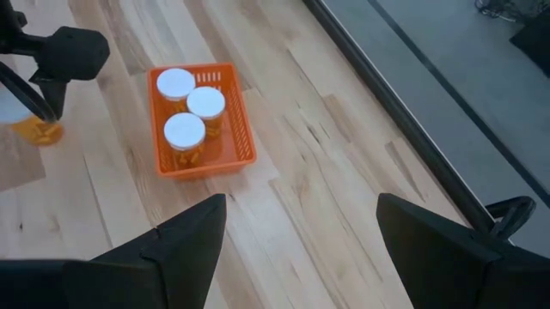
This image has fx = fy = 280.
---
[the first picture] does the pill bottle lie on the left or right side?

left

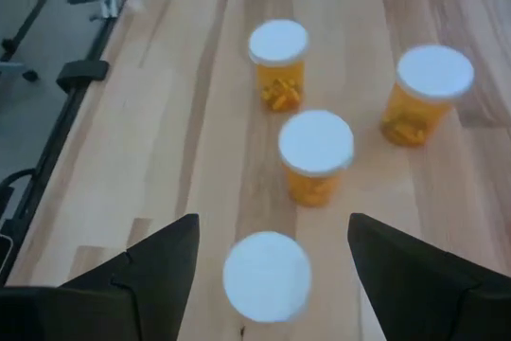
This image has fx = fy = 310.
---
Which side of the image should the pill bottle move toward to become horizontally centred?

left

